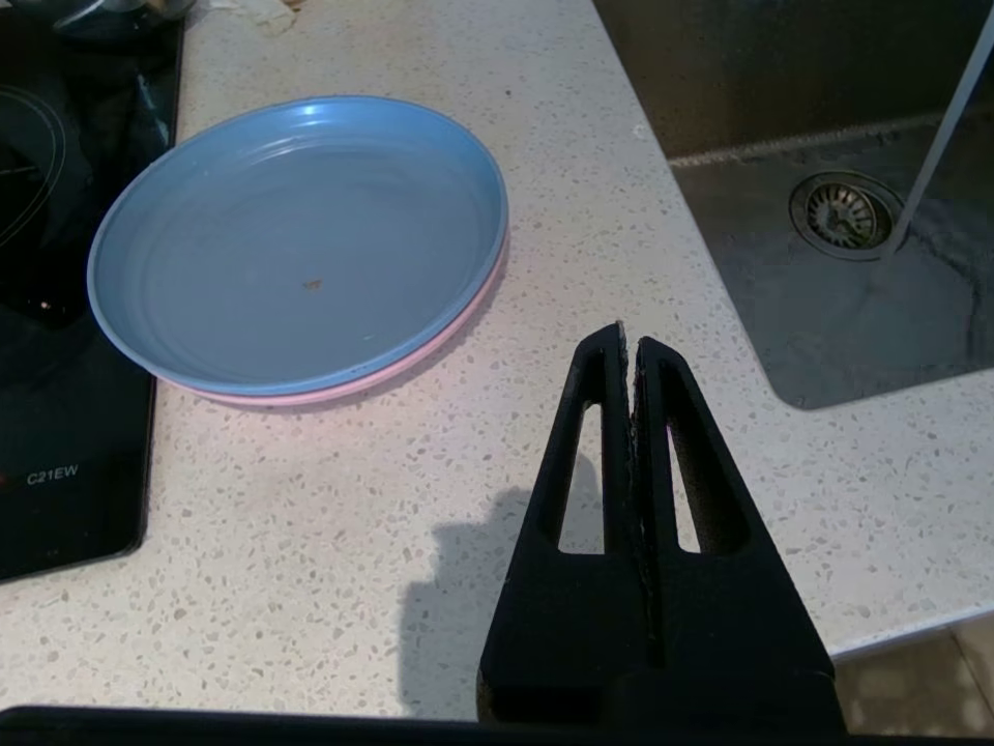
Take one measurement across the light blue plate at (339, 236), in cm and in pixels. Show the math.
True span ≈ 19.0 cm
Endpoints: (90, 299), (506, 195)
Span in the image = √((506 - 90)² + (299 - 195)²) = 429 px
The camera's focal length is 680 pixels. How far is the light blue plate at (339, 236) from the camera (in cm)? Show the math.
Distance = focal length · true span / span in the image = 680 · 19.0 / 429 = 30.1 cm
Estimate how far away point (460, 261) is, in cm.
32.0
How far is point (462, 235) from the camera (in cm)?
33.2
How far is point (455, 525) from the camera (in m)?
0.279
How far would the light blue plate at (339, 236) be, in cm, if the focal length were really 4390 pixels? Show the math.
Distance = focal length · true span / span in the image = 4390 · 19.0 / 429 = 194.4 cm
